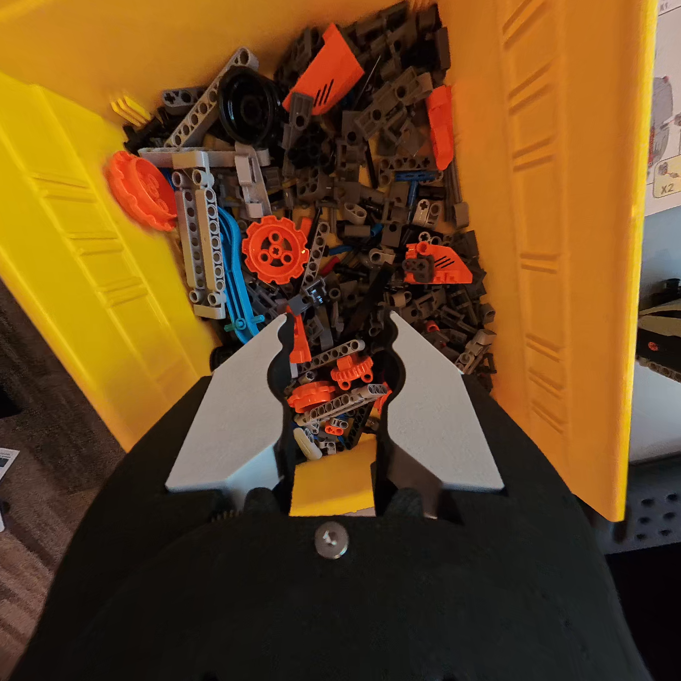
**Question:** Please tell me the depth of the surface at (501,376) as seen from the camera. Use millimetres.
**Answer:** 205 mm

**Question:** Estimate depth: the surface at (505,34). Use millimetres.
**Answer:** 116 mm

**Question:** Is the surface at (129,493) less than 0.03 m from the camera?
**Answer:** no

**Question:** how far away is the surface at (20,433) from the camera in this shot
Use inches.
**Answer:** 42.7 in

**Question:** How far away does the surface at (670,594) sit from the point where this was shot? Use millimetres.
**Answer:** 301 mm

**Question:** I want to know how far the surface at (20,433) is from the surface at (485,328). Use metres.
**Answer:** 1.626 m

